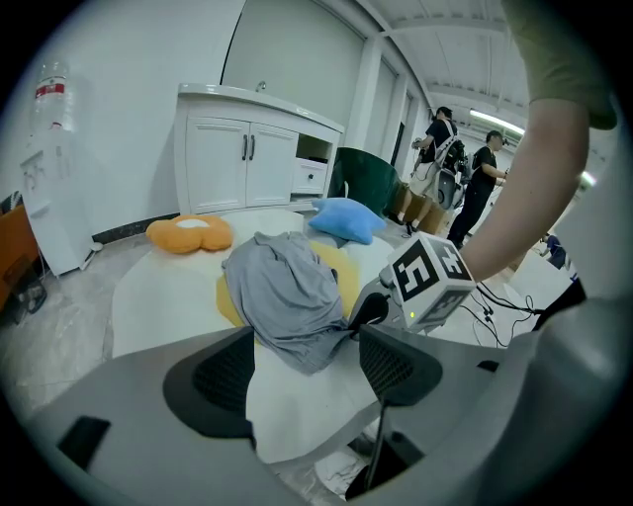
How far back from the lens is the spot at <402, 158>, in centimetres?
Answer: 262 cm
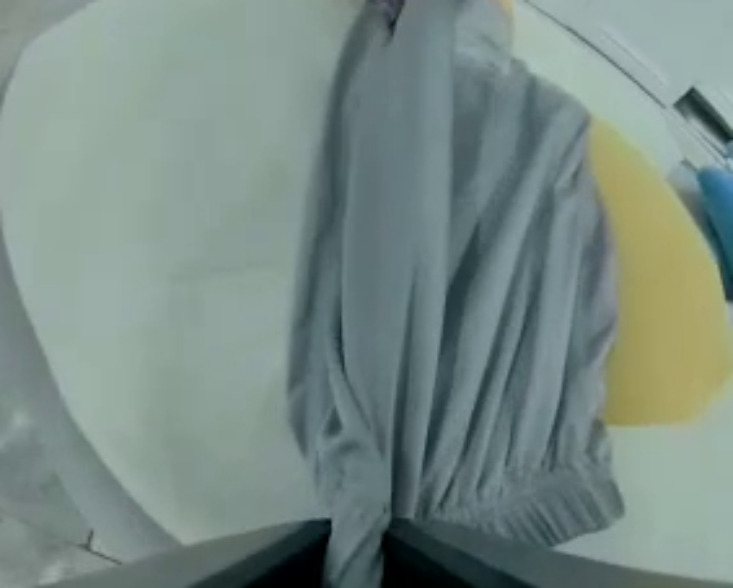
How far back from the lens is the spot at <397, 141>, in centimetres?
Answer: 19 cm
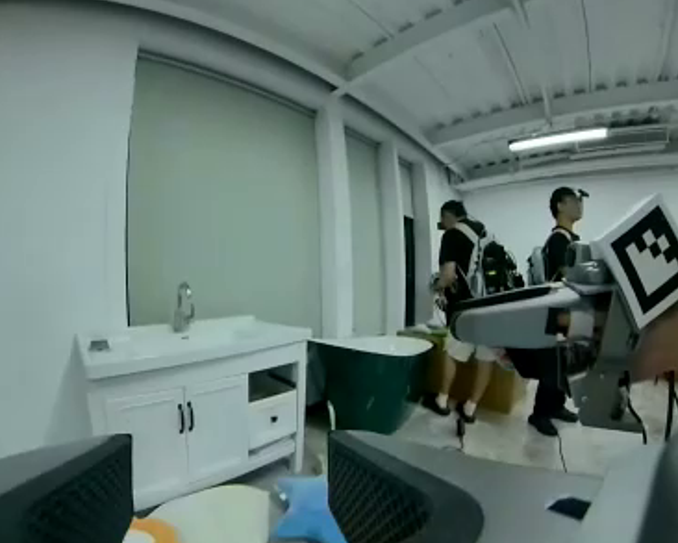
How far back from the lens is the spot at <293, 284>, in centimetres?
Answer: 207 cm
